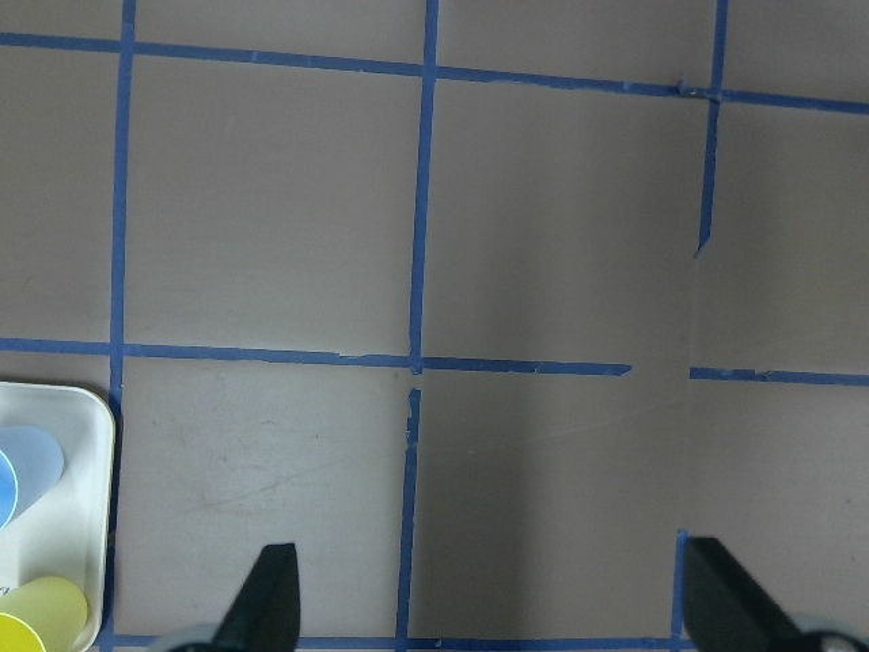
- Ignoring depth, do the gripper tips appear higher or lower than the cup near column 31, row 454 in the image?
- Lower.
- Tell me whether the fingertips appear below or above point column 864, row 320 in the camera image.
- Below.
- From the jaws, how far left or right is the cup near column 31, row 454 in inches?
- Left: 12.2 inches.
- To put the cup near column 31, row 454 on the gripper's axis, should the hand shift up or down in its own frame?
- Down.
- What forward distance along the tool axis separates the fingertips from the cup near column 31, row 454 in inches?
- Roughly 11.4 inches.
